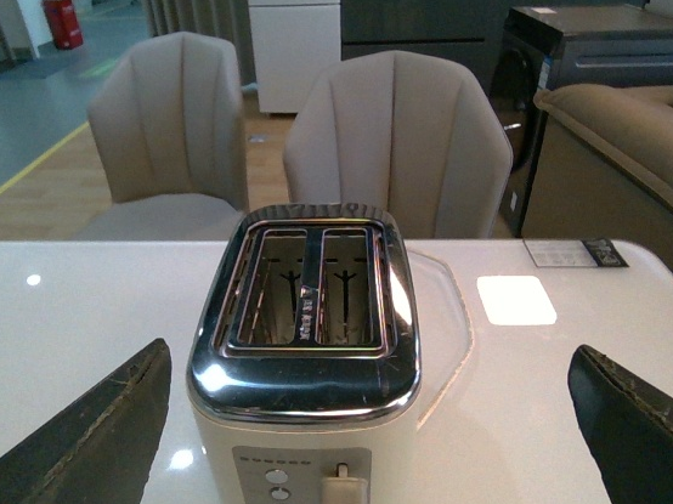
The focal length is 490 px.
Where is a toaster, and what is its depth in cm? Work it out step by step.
Location: (303, 373)
Opposite edges: (187, 370), (419, 370)
Size in the image = 419 − 187 = 232 px
Physical size ≈ 14.3 cm
Distance = focal length × physical size ÷ size in the image = 490 × 14.3 ÷ 232 = 30.2 cm
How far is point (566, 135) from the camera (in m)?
1.616
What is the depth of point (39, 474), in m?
0.064
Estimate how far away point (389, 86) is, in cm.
106.7
